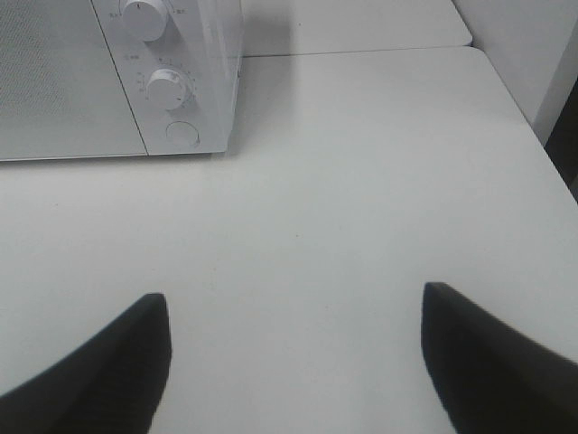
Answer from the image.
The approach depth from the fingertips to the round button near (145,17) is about 12.8 in.
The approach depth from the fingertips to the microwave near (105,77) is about 14.4 in.
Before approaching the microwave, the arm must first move 6.8 in to the left and 1.0 in up.
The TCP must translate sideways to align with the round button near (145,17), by 4.6 in to the left.
